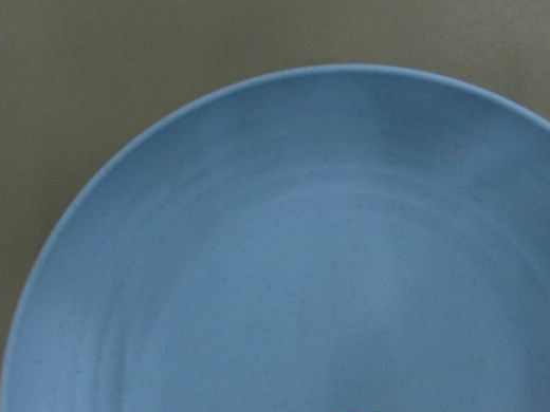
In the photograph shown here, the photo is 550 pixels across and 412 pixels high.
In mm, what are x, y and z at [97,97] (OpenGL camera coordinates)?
(-71, 44, -200)

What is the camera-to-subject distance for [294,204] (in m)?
0.179

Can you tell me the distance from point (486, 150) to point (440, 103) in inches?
0.89

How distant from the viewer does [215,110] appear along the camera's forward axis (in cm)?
16.0

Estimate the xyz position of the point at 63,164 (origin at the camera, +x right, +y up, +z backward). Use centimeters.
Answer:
(-8.4, 1.7, -19.9)

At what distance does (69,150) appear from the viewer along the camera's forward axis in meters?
0.199

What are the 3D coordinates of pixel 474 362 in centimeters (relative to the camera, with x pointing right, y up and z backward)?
(6.9, -5.4, -16.7)

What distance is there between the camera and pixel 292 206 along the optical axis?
179 millimetres

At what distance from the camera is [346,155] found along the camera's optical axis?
0.173 m

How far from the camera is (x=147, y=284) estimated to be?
0.576ft

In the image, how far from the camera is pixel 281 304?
0.580ft

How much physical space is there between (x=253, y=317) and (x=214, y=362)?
0.021m

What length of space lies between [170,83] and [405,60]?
0.304 feet

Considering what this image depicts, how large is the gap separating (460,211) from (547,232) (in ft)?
0.093

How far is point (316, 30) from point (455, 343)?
0.422 feet

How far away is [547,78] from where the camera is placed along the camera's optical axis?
178 millimetres

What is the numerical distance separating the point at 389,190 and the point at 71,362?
12.4cm

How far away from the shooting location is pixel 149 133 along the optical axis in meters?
0.158
